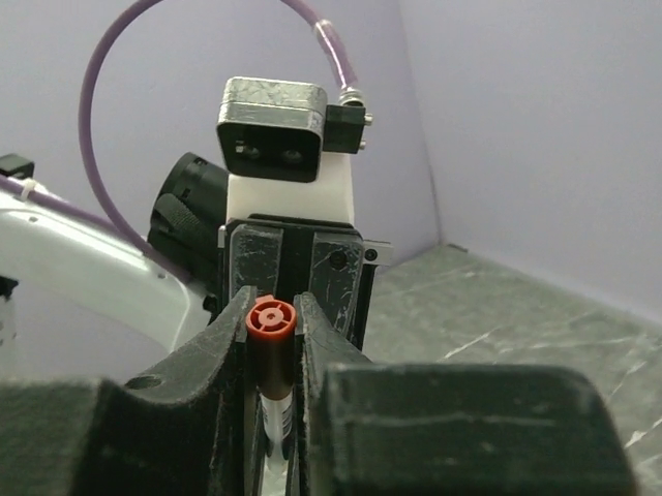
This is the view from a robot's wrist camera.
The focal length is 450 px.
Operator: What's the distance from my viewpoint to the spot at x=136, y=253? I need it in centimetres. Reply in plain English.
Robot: Close to 29.3 cm.
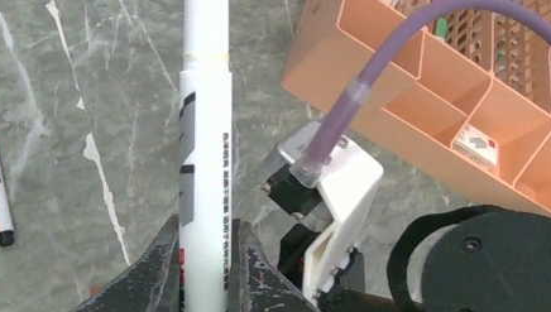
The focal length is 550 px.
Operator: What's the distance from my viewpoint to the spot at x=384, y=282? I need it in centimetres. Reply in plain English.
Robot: Close to 45.7 cm.
